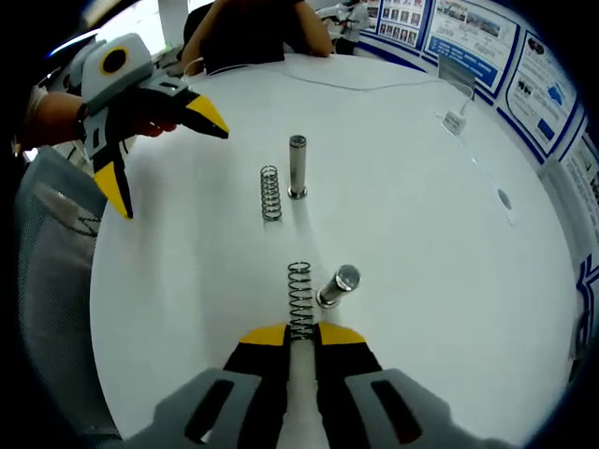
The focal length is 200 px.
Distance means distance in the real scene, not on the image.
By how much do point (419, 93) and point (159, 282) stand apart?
24.34 inches

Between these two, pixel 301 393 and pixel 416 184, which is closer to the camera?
pixel 301 393

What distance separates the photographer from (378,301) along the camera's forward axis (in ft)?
0.424

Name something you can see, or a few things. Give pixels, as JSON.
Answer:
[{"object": "grey mesh chair", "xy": [56, 282]}]

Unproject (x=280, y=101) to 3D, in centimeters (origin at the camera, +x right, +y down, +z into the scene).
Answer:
(-3.6, -20.2, 25.8)

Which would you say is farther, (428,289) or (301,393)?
(428,289)

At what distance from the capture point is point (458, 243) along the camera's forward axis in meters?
0.152

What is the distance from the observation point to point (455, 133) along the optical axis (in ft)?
0.831

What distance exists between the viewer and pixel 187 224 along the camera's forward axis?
0.504 feet

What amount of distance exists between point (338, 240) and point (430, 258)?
85 mm

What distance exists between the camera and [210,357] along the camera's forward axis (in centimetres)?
10.6

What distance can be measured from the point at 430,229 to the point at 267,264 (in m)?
0.150

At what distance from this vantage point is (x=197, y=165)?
0.618 ft

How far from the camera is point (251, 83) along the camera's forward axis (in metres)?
0.304

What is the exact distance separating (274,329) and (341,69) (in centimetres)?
55.0

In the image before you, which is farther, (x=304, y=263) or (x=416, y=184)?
(x=416, y=184)

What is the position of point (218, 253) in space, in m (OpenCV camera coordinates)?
(-0.065, 0.017, 0.142)

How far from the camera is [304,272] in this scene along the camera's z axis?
138mm
